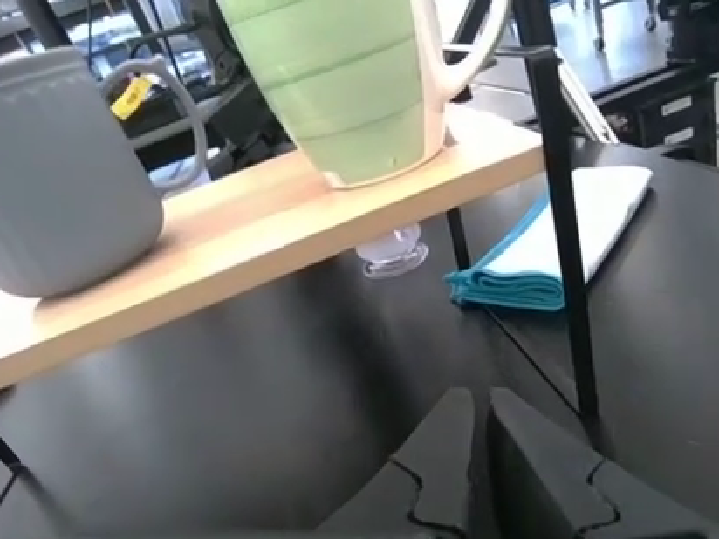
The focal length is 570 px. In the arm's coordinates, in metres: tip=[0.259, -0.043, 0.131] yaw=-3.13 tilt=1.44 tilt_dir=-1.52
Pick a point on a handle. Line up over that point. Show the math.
Handle: pixel (456, 75)
Where the gripper would land: below the image
Error right in the image ≈ 0.015 m
Error up in the image ≈ 0.185 m
Image right, in the arm's axes = (cos(yaw), sin(yaw)) = (cos(-3.13), sin(-3.13)) = (-1.000, -0.012)
Image up, in the arm's axes = (-sin(yaw), cos(yaw)) = (0.012, -1.000)
Move = error right · image right + error up · image up = 0.015 · (-1.000, -0.012) + 0.185 · (0.012, -1.000) = (-0.013, -0.185) m
Target = tip + move = (0.259, -0.043) + (-0.013, -0.185) = (0.246, -0.228) m
Length of the move = √((-0.013)² + (-0.185)²) = 0.185 m
Lined up to begin with (within 0.02 m)? 0.185 ≥ 0.02, so no
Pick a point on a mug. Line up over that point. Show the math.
Mug: pixel (2, 140)
Where the gripper would land: below the image
Error right in the image ≈ -0.158 m
Error up in the image ≈ 0.134 m
Image right, in the arm's axes = (cos(yaw), sin(yaw)) = (cos(-3.13), sin(-3.13)) = (-1.000, -0.012)
Image up, in the arm's axes = (-sin(yaw), cos(yaw)) = (0.012, -1.000)
Move = error right · image right + error up · image up = -0.158 · (-1.000, -0.012) + 0.134 · (0.012, -1.000) = (0.160, -0.132) m
Target = tip + move = (0.259, -0.043) + (0.160, -0.132) = (0.419, -0.175) m
Length of the move = √(0.160² + (-0.132)²) = 0.207 m
Lined up to begin with (within 0.02 m)? 0.207 ≥ 0.02, so no
